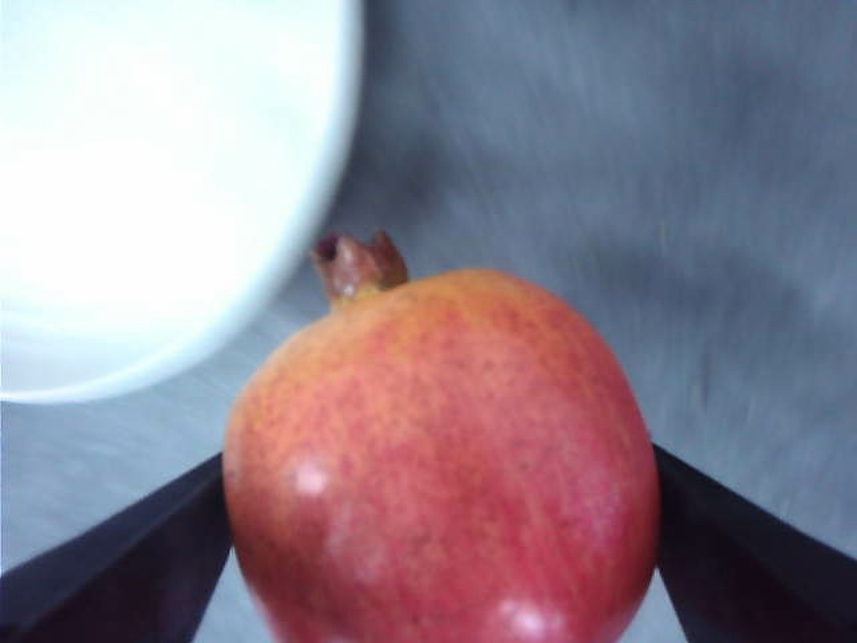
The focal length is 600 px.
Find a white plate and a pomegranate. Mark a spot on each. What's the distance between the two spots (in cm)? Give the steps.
White plate: at (149, 176), depth ≈ 17.8 cm
Pomegranate: at (442, 457), depth ≈ 7.9 cm
Offset across the image ≈ 10.4 cm
Depth offset = 17.8 - 7.9 = 9.9 cm
Straight-line distance = √(offset across the image² + depth offset²) = √(10.4² + 9.9²) = 14.4 cm
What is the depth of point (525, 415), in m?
0.08
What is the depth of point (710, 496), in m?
0.10
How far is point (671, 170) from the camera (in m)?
0.17
